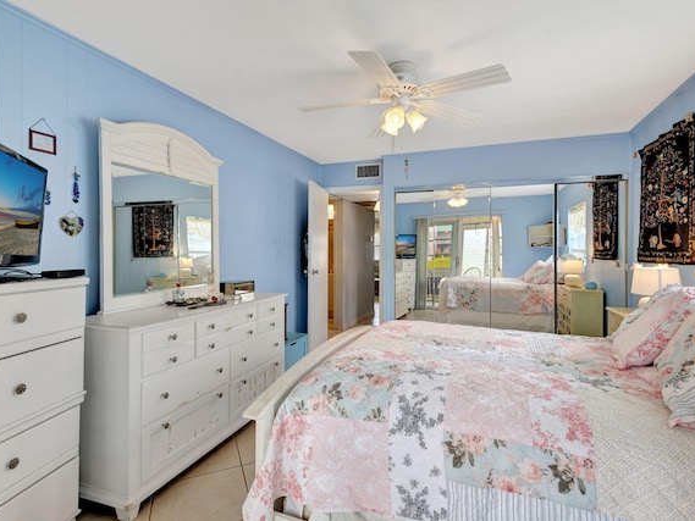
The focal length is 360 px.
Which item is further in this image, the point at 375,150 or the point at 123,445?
the point at 375,150

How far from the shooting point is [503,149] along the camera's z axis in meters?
4.05

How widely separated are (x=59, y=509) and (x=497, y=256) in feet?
13.8

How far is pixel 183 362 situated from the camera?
2.04m

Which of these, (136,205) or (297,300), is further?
(297,300)

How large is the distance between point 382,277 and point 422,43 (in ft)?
9.73

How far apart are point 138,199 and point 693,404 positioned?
2841mm

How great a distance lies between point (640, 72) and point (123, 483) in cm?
388

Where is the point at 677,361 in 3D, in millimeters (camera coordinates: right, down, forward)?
(1199, 368, 1279)

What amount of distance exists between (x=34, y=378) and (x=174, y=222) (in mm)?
1374

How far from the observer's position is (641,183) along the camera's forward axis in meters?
3.29

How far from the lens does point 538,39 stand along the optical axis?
1991 millimetres

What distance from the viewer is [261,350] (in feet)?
8.95

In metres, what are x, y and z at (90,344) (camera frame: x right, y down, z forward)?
(-1.28, 0.42, 1.83)

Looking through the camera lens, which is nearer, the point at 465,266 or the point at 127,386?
the point at 127,386

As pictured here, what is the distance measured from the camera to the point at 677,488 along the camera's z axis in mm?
996

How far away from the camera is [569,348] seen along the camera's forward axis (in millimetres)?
1940

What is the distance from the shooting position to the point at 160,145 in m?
2.44

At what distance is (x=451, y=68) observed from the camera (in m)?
2.30

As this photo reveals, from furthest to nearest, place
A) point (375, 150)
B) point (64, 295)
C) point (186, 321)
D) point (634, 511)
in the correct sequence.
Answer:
point (375, 150), point (186, 321), point (64, 295), point (634, 511)

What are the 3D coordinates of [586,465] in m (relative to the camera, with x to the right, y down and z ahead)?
(0.73, 0.63, 1.08)

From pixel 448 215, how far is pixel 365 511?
3633 mm

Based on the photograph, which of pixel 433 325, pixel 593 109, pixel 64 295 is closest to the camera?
pixel 64 295
